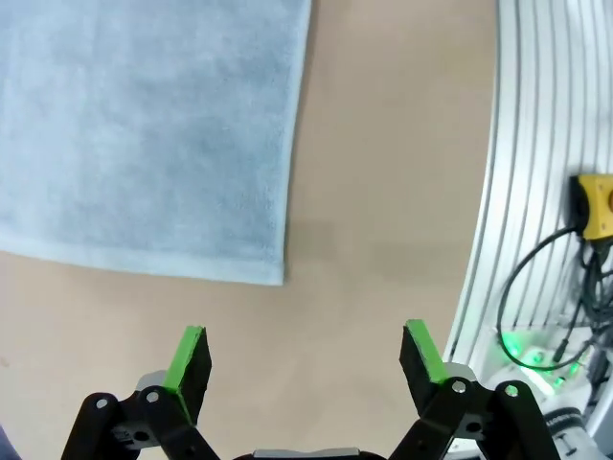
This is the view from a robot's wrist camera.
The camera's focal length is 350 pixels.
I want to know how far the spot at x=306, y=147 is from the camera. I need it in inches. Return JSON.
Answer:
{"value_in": 9.1}
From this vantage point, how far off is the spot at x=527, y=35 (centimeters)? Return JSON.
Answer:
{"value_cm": 31.4}
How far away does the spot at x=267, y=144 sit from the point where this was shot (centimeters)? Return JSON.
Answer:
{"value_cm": 23.2}
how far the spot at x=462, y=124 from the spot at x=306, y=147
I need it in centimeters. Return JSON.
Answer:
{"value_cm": 11.4}
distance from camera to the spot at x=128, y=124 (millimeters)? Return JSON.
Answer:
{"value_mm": 230}
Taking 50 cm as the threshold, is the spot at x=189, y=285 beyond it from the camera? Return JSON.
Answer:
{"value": false}
